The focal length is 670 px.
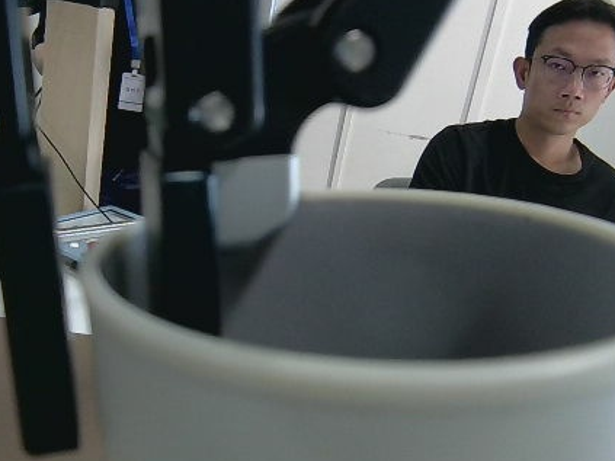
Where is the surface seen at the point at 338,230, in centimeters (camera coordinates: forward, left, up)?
(14.6, -0.7, 0.0)

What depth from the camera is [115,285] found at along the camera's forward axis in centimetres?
11.1

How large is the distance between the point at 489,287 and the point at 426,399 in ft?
0.247

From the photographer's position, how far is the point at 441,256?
148 mm

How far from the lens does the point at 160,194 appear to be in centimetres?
10.5

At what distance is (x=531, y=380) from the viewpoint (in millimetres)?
79

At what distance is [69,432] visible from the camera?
0.116 m

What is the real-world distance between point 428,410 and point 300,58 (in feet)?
0.190

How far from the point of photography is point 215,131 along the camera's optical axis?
0.338 feet

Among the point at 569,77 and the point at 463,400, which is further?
the point at 569,77

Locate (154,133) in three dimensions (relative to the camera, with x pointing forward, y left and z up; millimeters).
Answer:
(102, 23, 15)

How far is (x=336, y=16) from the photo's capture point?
0.104 m

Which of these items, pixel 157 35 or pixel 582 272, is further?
pixel 582 272

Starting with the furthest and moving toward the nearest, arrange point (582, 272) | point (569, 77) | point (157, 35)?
1. point (569, 77)
2. point (582, 272)
3. point (157, 35)

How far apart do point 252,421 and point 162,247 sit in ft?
0.132

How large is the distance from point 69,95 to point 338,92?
1.180 meters

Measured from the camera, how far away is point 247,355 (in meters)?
0.079

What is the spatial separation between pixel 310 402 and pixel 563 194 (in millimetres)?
1362

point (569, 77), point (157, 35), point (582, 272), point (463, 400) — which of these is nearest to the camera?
point (463, 400)

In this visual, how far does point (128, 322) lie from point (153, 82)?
38 mm

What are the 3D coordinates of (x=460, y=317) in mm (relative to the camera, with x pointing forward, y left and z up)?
(149, -33, -19)

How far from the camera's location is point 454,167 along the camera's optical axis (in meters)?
1.368

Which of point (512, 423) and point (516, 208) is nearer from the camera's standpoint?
point (512, 423)
